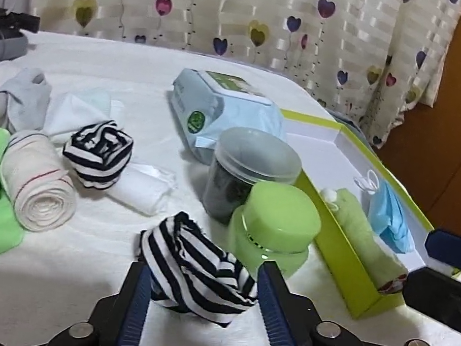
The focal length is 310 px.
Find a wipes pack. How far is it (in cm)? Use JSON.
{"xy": [209, 103], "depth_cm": 29.3}
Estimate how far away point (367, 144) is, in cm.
84.3
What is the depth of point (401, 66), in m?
0.858
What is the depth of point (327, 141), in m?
0.437
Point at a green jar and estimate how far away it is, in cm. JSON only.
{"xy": [277, 225], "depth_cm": 17.7}
